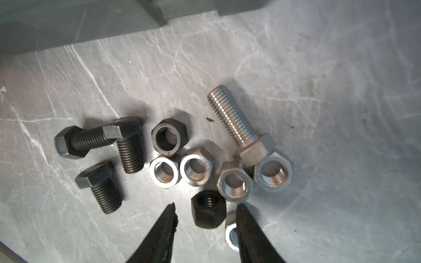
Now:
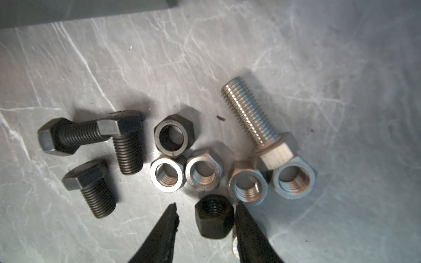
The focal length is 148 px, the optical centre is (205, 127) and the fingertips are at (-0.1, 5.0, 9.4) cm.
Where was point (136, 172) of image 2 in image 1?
[137, 170]
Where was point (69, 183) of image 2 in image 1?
[81, 182]
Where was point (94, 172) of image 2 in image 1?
[102, 172]
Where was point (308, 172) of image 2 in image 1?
[285, 166]
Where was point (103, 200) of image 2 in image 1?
[110, 197]
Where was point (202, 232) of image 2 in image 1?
[198, 222]
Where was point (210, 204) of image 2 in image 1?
[203, 198]
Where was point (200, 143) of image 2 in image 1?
[193, 142]
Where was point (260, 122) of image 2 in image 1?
[241, 124]
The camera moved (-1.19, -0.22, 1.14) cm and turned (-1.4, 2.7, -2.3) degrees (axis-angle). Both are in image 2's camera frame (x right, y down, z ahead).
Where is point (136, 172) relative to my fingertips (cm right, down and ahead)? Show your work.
Same point in image 1: (137, 170)
Lens distortion: small
Without the rotation = (137, 170) rotated by (1.4, -2.7, 2.3) degrees = (127, 164)
Parallax in x = 127 − 136 = -9 px, too small to triangulate
Depth ≈ 10.4 cm
Right of the camera ≈ -4.9 cm
Down from the camera ≈ 3.0 cm
Offset = (right, down, depth) − fingertips = (-4.9, 3.0, 10.4) − (-0.1, 5.0, 9.4) = (-4.8, -2.0, 1.0) cm
Between the fingers? no
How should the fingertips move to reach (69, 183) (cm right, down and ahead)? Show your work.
Same point in image 1: (81, 182)
Lens distortion: small
Without the rotation = (81, 182) rotated by (1.4, -2.7, 2.3) degrees = (68, 175)
Parallax in y = 175 − 183 = -8 px, too small to triangulate
Depth ≈ 10.0 cm
Right of the camera ≈ -9.2 cm
Down from the camera ≈ 3.6 cm
Offset = (right, down, depth) − fingertips = (-9.2, 3.6, 10.0) − (-0.1, 5.0, 9.4) = (-9.1, -1.4, 0.6) cm
Between the fingers? no
